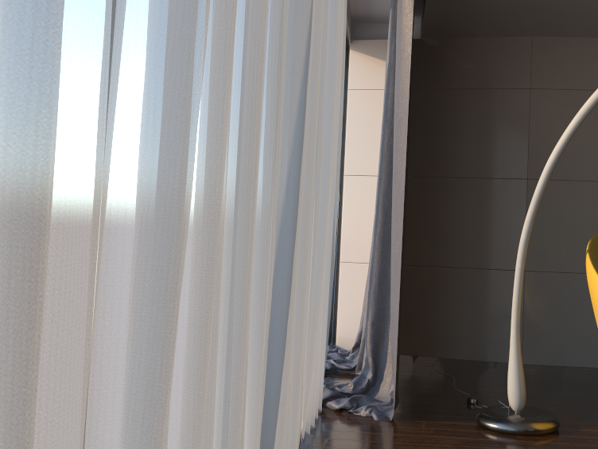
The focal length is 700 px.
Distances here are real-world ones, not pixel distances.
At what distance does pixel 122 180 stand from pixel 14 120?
0.32 meters

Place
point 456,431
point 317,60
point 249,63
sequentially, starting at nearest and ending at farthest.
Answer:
point 249,63 < point 317,60 < point 456,431

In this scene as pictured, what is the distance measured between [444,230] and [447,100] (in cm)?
102

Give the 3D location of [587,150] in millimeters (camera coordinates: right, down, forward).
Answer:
(2165, -561, 5016)

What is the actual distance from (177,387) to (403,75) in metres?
2.72

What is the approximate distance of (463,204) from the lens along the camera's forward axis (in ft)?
17.3

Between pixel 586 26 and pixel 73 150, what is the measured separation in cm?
490

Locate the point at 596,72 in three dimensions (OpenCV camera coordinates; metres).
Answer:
(2.24, -1.16, 5.02)

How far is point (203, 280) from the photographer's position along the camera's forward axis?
1094 mm

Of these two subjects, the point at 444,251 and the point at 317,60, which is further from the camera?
the point at 444,251

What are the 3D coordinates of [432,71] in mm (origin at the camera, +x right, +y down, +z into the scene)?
(1049, -1209, 5405)

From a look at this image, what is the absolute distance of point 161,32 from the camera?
874 millimetres

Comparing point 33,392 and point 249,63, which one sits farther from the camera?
point 249,63

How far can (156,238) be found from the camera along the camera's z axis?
2.83 ft

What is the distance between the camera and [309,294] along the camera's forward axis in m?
2.71

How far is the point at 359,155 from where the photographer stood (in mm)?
5608

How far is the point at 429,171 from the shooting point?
212 inches

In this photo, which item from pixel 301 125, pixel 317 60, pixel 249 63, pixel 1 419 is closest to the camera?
pixel 1 419

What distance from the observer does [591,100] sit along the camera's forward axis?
2939 millimetres

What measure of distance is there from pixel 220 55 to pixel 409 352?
4568mm

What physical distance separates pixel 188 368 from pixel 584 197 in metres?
4.57

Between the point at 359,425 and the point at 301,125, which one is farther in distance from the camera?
the point at 359,425

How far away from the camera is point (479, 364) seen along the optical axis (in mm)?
5053
